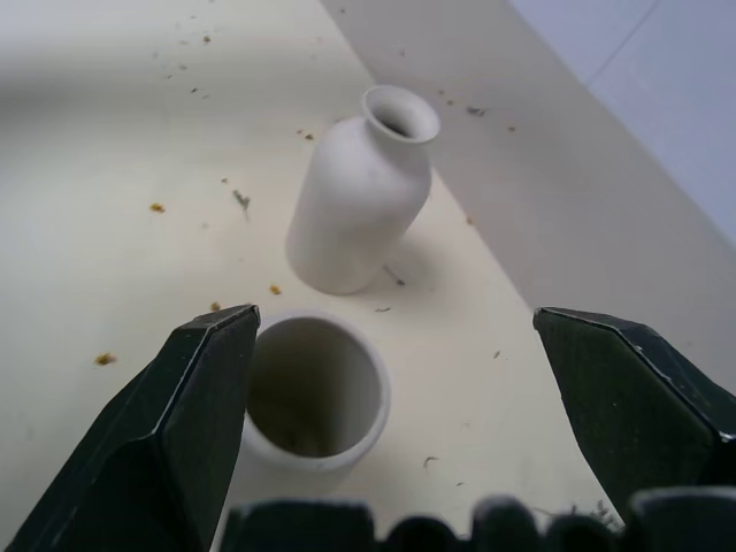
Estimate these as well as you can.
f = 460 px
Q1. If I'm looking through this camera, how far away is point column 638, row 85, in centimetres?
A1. 64.9 cm

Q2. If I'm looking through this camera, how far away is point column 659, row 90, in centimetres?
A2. 62.8 cm

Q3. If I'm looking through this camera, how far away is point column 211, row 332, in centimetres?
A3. 7.7 cm

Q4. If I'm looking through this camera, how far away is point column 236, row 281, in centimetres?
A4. 31.9 cm

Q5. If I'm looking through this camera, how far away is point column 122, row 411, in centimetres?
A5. 6.2 cm

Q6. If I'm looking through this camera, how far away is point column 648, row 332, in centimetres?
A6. 7.5 cm

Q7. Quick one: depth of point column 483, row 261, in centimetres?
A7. 42.0 cm

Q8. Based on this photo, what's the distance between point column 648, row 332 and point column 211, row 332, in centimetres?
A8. 7.3 cm

